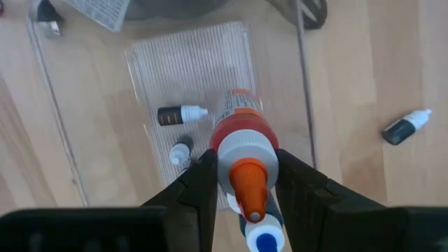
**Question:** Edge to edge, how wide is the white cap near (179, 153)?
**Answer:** 0.018 metres.

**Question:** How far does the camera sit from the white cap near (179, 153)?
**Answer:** 0.209 metres.

